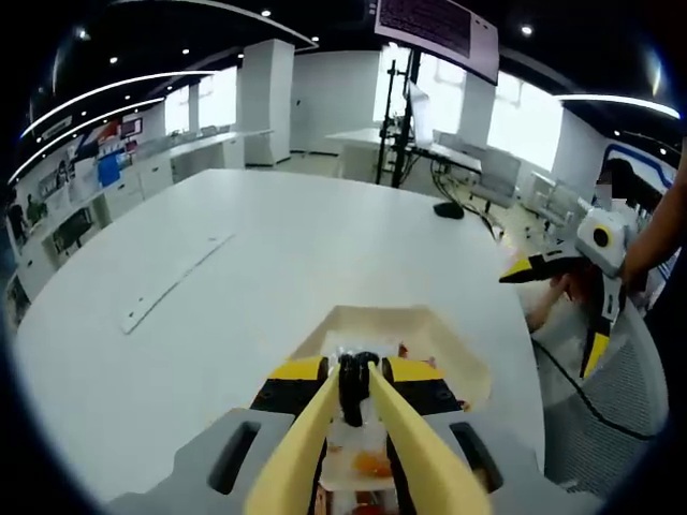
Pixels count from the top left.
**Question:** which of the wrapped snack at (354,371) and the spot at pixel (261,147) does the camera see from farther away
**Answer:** the spot at pixel (261,147)

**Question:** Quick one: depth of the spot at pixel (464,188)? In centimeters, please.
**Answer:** approx. 349.9 cm

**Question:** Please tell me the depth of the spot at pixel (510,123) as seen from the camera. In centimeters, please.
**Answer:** approx. 301.1 cm

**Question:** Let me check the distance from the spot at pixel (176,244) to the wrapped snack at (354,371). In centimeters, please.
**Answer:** approx. 48.8 cm

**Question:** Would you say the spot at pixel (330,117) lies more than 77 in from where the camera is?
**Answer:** yes

